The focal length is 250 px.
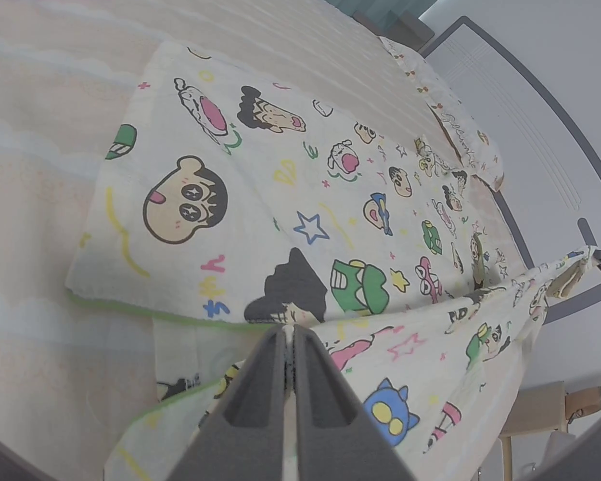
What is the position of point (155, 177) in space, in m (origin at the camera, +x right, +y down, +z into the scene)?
(-0.072, -0.029, 0.108)

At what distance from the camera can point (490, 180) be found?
798 millimetres

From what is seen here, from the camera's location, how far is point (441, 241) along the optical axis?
1.001 ft

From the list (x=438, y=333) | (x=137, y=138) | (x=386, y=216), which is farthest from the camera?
(x=386, y=216)

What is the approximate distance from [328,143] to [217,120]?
0.358 ft

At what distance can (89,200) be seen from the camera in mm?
91

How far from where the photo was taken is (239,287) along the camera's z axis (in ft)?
0.373

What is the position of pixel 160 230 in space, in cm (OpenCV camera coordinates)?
(-6.3, -0.3, 10.3)

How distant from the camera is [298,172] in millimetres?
179

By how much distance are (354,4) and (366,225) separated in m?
1.644

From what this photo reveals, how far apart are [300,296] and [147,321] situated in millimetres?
74

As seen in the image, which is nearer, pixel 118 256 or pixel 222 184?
pixel 118 256

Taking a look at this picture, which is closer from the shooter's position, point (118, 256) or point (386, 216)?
point (118, 256)

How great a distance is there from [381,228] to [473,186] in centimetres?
59.6

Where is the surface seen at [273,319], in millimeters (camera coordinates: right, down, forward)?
(-13, 38, 118)

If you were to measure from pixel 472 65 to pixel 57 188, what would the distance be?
4.962ft

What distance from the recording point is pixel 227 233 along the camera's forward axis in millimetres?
119

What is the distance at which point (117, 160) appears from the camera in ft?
0.331

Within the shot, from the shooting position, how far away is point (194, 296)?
0.102 m

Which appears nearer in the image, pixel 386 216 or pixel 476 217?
pixel 386 216

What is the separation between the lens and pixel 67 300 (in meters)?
0.075

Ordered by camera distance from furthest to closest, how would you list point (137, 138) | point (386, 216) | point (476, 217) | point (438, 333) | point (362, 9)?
point (362, 9), point (476, 217), point (386, 216), point (438, 333), point (137, 138)

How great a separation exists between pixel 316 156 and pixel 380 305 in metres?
0.126
